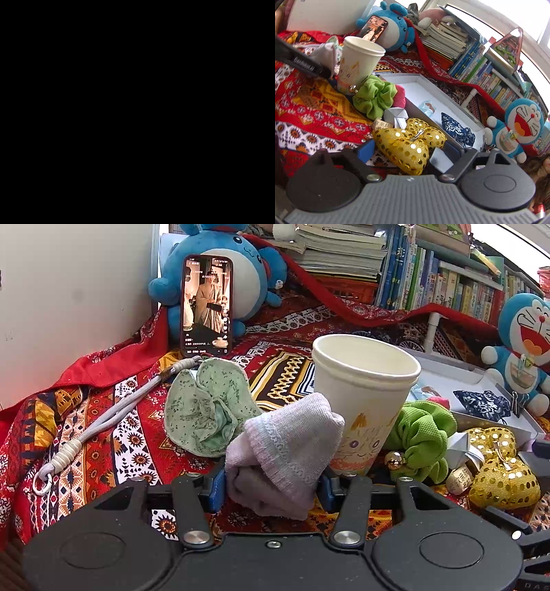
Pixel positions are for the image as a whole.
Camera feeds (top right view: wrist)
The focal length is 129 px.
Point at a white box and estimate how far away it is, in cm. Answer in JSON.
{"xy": [416, 77], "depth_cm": 44.0}
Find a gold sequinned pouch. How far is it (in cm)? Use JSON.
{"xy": [409, 146], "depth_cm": 14.4}
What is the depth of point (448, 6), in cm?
65.3
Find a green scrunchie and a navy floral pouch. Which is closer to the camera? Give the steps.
Green scrunchie: pixel (374, 98), depth ≈ 19.9 cm
Navy floral pouch: pixel (455, 129), depth ≈ 25.8 cm
Compare the depths: 19.9 < 25.8
Closer: green scrunchie
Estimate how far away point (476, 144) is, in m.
0.33
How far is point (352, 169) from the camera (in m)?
0.07
